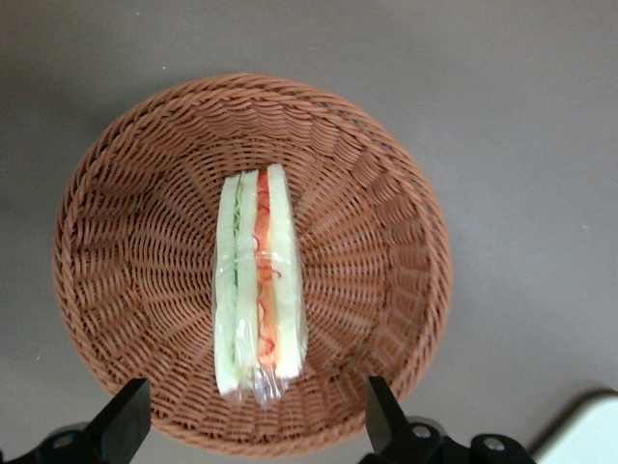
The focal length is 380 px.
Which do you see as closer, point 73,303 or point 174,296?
point 73,303

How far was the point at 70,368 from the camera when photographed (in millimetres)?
354

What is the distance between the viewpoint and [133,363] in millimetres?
312

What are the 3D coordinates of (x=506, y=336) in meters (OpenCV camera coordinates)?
(0.178, 0.091, 0.340)

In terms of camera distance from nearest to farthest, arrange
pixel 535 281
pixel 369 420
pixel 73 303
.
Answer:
1. pixel 369 420
2. pixel 73 303
3. pixel 535 281

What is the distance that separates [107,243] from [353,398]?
0.236 meters

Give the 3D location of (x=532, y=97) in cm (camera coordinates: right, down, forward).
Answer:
(17.6, -11.1, 29.6)

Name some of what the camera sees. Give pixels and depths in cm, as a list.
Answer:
- wrapped sandwich (256,280): 22.9 cm
- basket (117,154): 26.2 cm

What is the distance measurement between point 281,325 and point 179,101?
6.25 inches

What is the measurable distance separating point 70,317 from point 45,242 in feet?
0.275

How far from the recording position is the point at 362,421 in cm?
29.7

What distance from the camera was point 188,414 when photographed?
314mm

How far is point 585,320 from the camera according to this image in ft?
1.102

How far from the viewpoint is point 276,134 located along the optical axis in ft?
0.943

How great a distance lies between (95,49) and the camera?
0.963 ft

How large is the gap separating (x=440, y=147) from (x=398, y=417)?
0.797 feet

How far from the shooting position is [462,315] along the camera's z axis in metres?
0.337

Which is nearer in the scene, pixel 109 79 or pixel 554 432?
pixel 109 79
